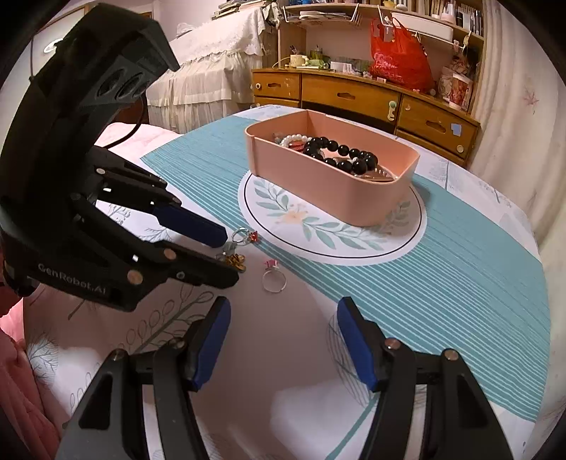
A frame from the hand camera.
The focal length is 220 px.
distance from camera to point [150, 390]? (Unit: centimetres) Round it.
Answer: 9 cm
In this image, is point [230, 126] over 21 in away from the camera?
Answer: no
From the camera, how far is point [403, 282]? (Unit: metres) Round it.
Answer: 0.14 m
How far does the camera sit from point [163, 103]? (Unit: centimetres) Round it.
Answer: 142 cm
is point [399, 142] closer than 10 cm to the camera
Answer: no
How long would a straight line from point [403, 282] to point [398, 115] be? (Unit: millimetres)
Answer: 868 mm
